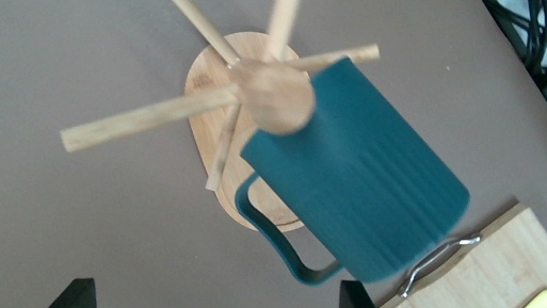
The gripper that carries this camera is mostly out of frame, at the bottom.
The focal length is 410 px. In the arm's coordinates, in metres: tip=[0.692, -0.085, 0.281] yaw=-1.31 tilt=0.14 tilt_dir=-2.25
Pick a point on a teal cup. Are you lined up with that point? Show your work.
Teal cup: at (357, 175)
Where the gripper would land: (210, 155)
Gap right in the image ≈ 0.067 m
Gap up in the image ≈ 0.042 m (measured in the arm's xy plane; from this camera angle, the point appears below the landing spot)
Image right, in the arm's axes = (cos(yaw), sin(yaw)) = (cos(-1.31), sin(-1.31)) = (0.258, -0.966)
Image up, in the arm's axes = (-sin(yaw), cos(yaw)) = (0.966, 0.258)
Move = gap right × image right + gap up × image up = 0.067 × (0.258, -0.966) + 0.042 × (0.966, 0.258) = (0.058, -0.054) m
New position = tip + move = (0.692, -0.085) + (0.058, -0.054) = (0.750, -0.139) m
Distance to move = √(0.058² + (-0.054)²) = 0.079 m
Lined up (within 0.02 m)? 0.079 ≥ 0.02, so no
